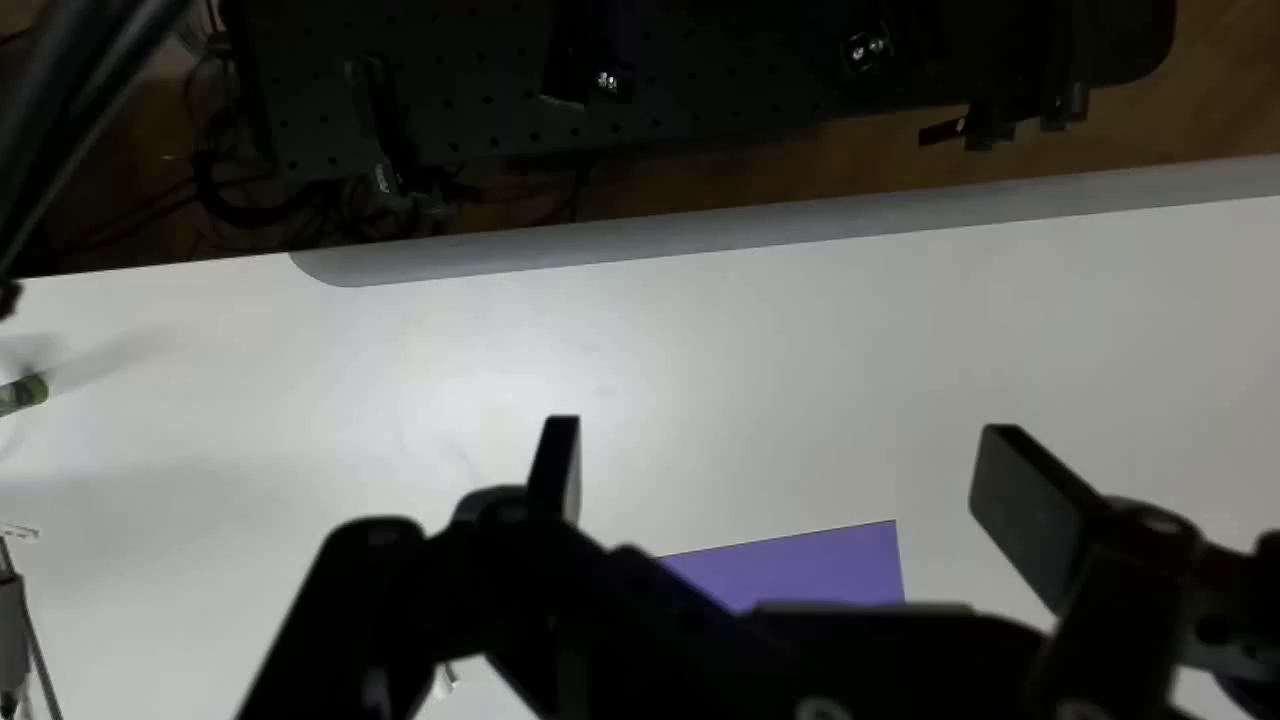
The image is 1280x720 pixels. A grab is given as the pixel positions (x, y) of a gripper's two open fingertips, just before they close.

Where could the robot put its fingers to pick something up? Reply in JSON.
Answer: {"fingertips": [[347, 132], [395, 121]]}

